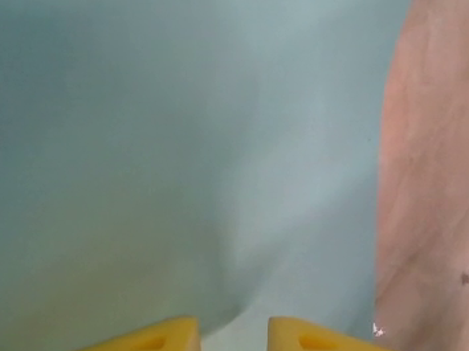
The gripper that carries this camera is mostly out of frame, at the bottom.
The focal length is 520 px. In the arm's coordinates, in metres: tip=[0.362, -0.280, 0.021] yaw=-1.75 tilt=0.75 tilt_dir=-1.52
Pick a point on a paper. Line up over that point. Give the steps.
Paper: at (134, 66)
Spot straight below the gripper: (216, 329)
Gap right in the image ≈ -0.014 m
Gap up in the image ≈ 0.050 m
Image right, in the arm's axes = (cos(yaw), sin(yaw)) = (cos(-1.75), sin(-1.75)) = (-0.178, -0.984)
Image up, in the arm's axes = (-sin(yaw), cos(yaw)) = (0.984, -0.178)
Move = gap right × image right + gap up × image up = -0.014 × (-0.178, -0.984) + 0.050 × (0.984, -0.178) = (0.052, 0.005) m
Target = tip + move = (0.362, -0.280) + (0.052, 0.005) = (0.414, -0.275) m
Length of the move = √(0.052² + 0.005²) = 0.052 m
Lined up to begin with (within 0.02 m)? 0.052 ≥ 0.02, so no
